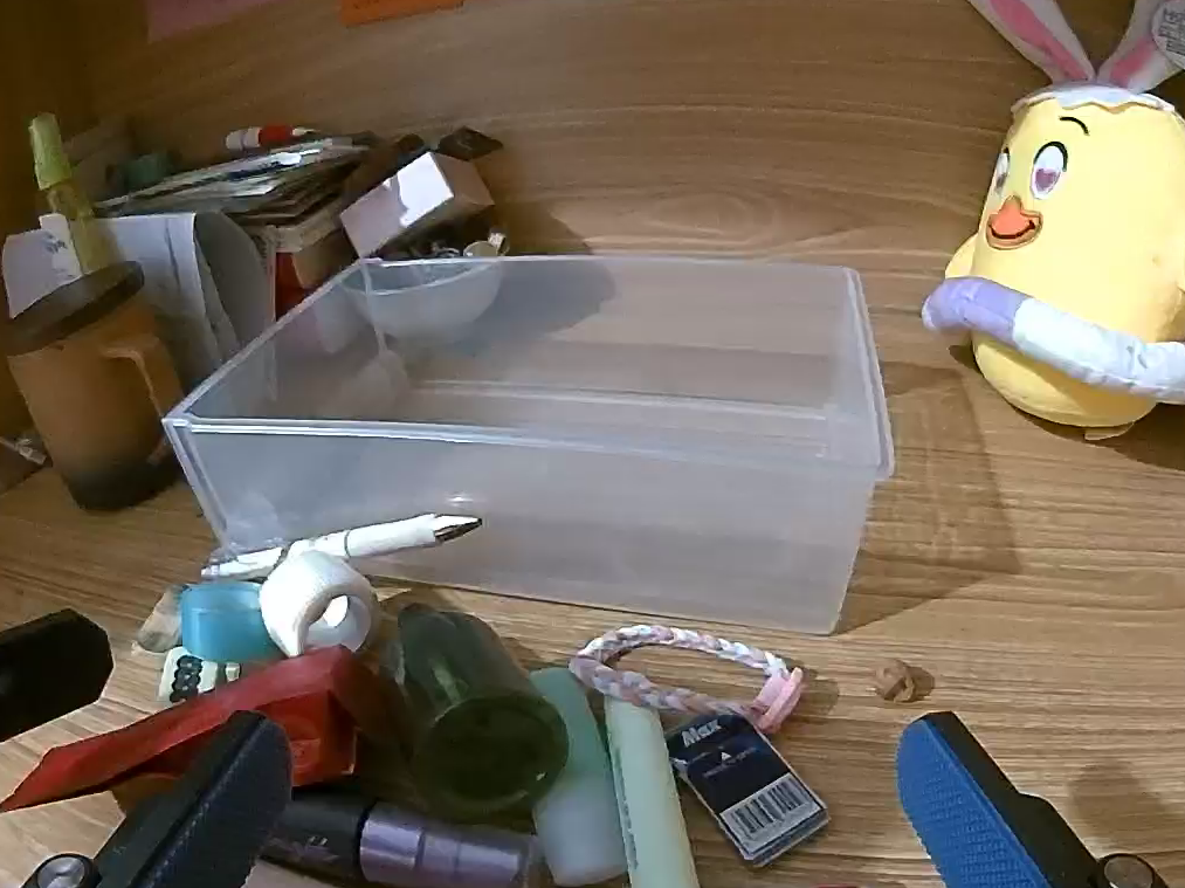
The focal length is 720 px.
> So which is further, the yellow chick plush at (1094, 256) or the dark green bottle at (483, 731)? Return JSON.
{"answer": "yellow chick plush"}
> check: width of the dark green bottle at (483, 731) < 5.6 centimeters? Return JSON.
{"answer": true}
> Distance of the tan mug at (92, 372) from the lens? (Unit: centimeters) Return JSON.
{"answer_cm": 29.0}
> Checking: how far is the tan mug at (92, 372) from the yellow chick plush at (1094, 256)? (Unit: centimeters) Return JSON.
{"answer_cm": 46.7}
